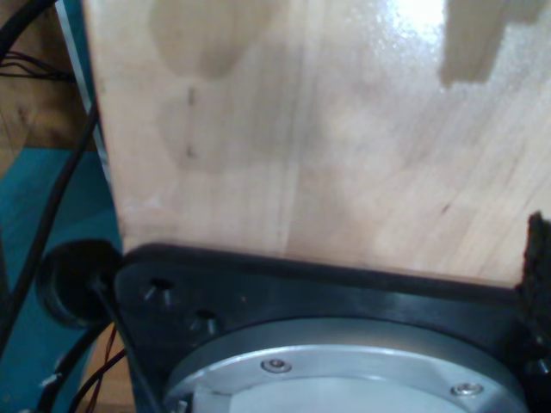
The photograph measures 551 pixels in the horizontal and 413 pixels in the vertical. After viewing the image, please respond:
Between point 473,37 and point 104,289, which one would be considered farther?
point 104,289

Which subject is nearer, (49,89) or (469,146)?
(469,146)

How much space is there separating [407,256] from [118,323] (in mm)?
76

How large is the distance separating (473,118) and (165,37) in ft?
0.191

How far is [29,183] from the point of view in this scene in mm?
1089

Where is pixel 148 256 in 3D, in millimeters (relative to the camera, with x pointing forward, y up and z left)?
(128, -11, 30)

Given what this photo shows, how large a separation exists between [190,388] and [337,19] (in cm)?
11.3

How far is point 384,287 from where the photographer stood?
0.127 m

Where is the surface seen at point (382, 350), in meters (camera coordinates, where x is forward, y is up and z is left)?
(0.136, -0.036, -0.028)

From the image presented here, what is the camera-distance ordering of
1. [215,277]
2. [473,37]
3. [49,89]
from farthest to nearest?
[49,89]
[215,277]
[473,37]

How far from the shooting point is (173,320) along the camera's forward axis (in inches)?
5.63

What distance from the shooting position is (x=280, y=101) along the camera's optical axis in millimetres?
99

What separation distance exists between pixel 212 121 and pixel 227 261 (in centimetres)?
3.9

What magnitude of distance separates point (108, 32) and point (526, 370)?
0.137 meters

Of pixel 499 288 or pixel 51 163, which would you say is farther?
pixel 51 163

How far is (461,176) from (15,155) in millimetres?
1226

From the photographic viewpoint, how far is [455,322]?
133 mm

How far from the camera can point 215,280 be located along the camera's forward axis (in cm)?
13.0

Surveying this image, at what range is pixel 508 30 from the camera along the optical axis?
0.087 m

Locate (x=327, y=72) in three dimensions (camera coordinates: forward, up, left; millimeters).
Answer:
(94, 25, -10)

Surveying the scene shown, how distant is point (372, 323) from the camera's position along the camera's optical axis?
13.8cm

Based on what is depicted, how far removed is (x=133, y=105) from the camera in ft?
0.335

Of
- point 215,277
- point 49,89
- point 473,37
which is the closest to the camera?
point 473,37
